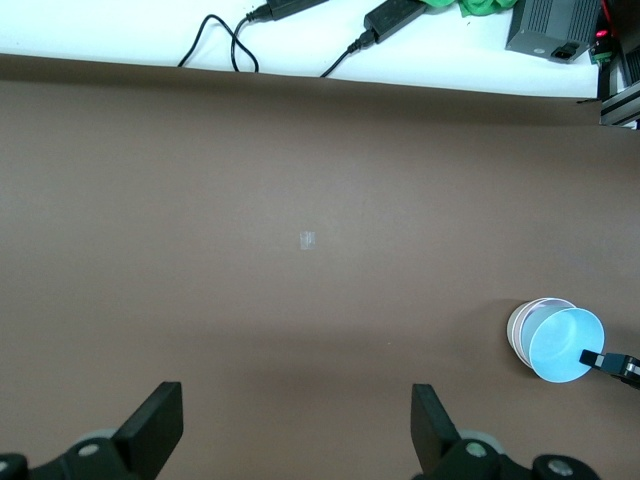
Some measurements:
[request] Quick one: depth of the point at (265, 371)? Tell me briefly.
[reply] 651 millimetres, roughly.
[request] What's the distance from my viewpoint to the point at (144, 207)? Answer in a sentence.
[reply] It's about 662 millimetres away.
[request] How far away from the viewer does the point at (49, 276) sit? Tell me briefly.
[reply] Approximately 659 millimetres.
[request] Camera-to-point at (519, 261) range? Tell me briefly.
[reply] About 655 millimetres from the camera.
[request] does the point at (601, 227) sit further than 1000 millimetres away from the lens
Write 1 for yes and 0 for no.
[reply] 0
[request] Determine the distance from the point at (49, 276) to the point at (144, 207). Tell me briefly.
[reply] Estimated: 202 millimetres.
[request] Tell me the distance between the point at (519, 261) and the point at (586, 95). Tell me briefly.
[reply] Looks like 323 millimetres.
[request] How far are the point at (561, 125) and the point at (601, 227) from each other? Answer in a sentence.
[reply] I get 188 millimetres.
